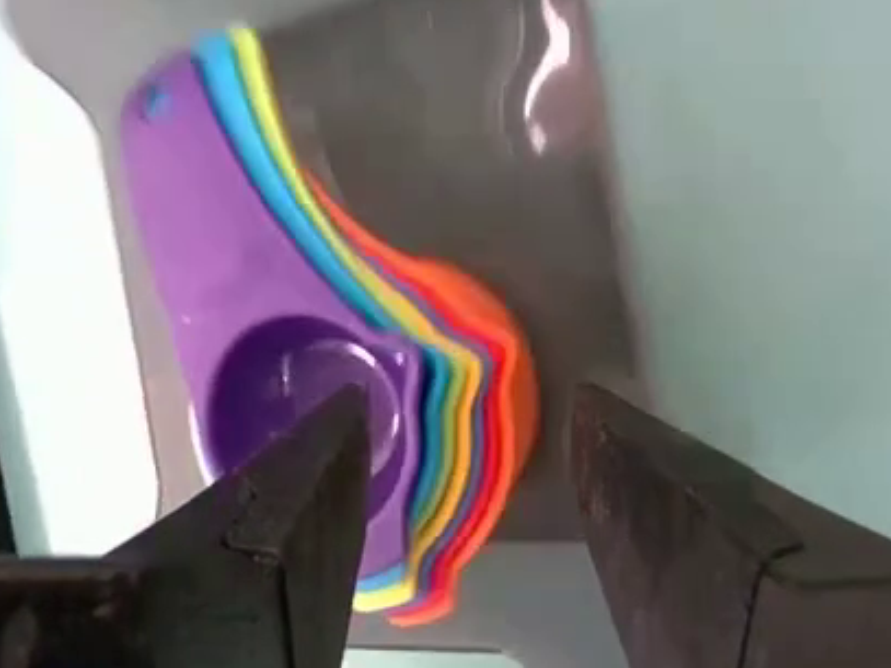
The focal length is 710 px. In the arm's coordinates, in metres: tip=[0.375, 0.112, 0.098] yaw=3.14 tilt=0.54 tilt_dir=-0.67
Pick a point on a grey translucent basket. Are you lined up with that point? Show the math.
Grey translucent basket: at (421, 108)
Spot straight below the gripper: (597, 346)
Offset right in the picture ≈ -0.052 m
Offset up in the picture ≈ 0.072 m
Picture right, in the arm's axes = (cos(yaw), sin(yaw)) = (cos(3.14), sin(3.14)) = (-1.000, 0.002)
Picture up, in the arm's axes = (-sin(yaw), cos(yaw)) = (-0.002, -1.000)
Move = offset right * picture right + offset up * picture up = -0.052 * (-1.000, 0.002) + 0.072 * (-0.002, -1.000) = (0.052, -0.072) m
New position = tip + move = (0.375, 0.112) + (0.052, -0.072) = (0.427, 0.040) m
Distance to move = sqrt(0.052^2 + (-0.072)^2) = 0.089 m
Lined up (within 0.02 m)? 0.089 >= 0.02, so no
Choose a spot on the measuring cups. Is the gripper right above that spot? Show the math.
Measuring cups: at (292, 305)
Spot straight below the gripper: (597, 346)
Offset right in the picture ≈ -0.049 m
Offset up in the picture ≈ 0.015 m
Picture right, in the arm's axes = (cos(yaw), sin(yaw)) = (cos(3.14), sin(3.14)) = (-1.000, 0.002)
Picture up, in the arm's axes = (-sin(yaw), cos(yaw)) = (-0.002, -1.000)
Move = offset right * picture right + offset up * picture up = -0.049 * (-1.000, 0.002) + 0.015 * (-0.002, -1.000) = (0.049, -0.015) m
New position = tip + move = (0.375, 0.112) + (0.049, -0.015) = (0.424, 0.097) m
Distance to move = sqrt(0.049^2 + (-0.015)^2) = 0.051 m
Lined up (within 0.02 m)? 0.051 >= 0.02, so no
